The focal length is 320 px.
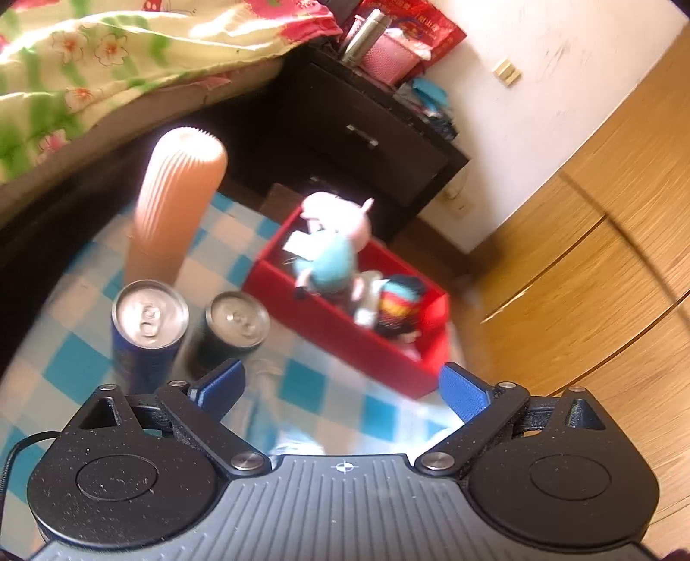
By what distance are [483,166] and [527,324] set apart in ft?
2.135

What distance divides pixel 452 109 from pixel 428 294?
34.02 inches

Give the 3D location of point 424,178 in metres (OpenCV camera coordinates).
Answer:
(0.218, -0.306, 0.819)

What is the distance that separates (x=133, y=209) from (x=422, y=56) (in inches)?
35.32

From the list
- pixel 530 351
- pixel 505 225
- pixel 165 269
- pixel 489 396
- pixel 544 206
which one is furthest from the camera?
pixel 505 225

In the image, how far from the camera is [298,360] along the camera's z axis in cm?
37.3

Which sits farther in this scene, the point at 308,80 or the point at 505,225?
the point at 505,225

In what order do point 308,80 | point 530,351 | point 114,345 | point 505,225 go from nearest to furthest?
point 114,345
point 308,80
point 530,351
point 505,225

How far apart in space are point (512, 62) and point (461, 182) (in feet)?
1.801

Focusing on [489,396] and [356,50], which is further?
[356,50]

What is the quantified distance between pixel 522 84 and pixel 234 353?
1279 mm

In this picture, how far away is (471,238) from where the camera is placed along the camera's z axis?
1349 millimetres

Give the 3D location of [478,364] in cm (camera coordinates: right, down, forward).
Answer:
(44.8, 24.3, 99.1)

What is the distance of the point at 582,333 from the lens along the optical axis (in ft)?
2.195

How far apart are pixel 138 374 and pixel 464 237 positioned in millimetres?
1378

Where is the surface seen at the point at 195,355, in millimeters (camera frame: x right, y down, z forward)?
(-130, 56, 259)

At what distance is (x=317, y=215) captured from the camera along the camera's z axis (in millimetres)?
378

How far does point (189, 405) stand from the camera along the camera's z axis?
0.080 m

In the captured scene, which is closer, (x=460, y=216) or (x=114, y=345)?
(x=114, y=345)

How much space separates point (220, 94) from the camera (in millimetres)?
476

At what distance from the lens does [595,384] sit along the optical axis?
570 millimetres

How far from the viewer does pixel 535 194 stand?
1.109 metres

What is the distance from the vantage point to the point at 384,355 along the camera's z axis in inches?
15.10
